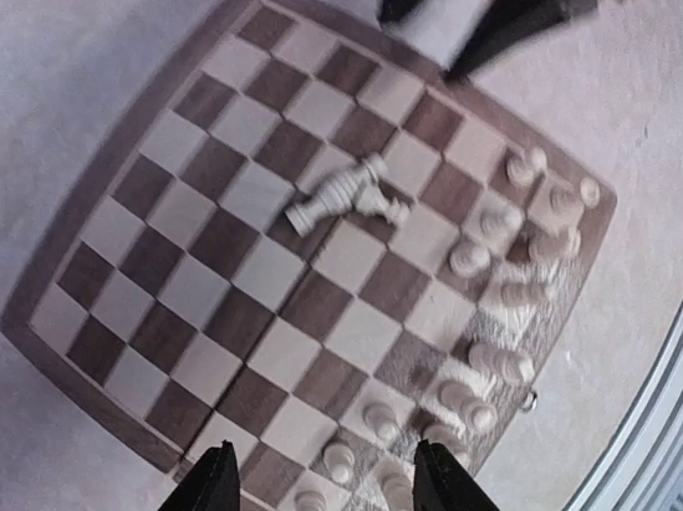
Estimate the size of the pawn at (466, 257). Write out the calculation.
True size ≈ 1.9 cm
Opposite edges: (455, 246), (480, 271)
Size in pixels = √((480 - 455)² + (271 - 246)²) = 35 px
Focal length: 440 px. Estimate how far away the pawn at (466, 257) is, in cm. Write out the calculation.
Distance from the camera = focal length × true size / size in pixels = 440 × 1.9 / 35 = 23.9 cm
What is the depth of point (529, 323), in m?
0.227
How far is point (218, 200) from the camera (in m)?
0.233
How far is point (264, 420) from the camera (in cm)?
21.7
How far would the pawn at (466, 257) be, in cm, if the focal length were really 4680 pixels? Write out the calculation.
Distance from the camera = focal length × true size / size in pixels = 4680 × 1.9 / 35 = 254.1 cm
